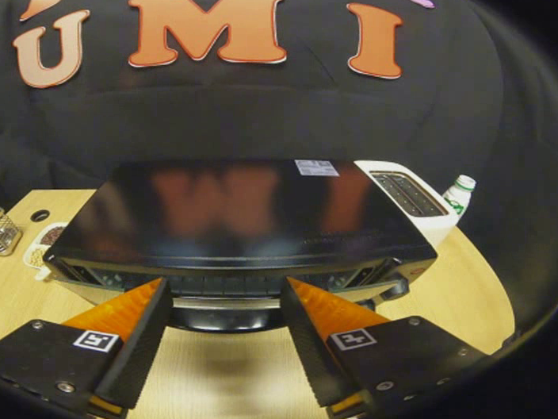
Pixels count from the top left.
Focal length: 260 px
Query: How far away from the viewer does the white toaster @ (410, 196) sit?
A) 10.0 cm B) 43.1 cm C) 4.8 cm D) 20.7 cm
Result: B
Query: How far away from the viewer does the toaster oven @ (240, 234) sit?
A) 39.0 cm B) 23.2 cm
Result: B
Query: How far away from the viewer does the spot at (406, 341) sit?
A) 3.5 cm B) 7.5 cm
Result: B
Query: How far away from the viewer does the spot at (227, 209) sit?
A) 15.8 cm B) 26.5 cm
Result: B
Query: How far away from the viewer does the spot at (211, 121) sit?
A) 59.0 cm B) 93.3 cm
Result: A
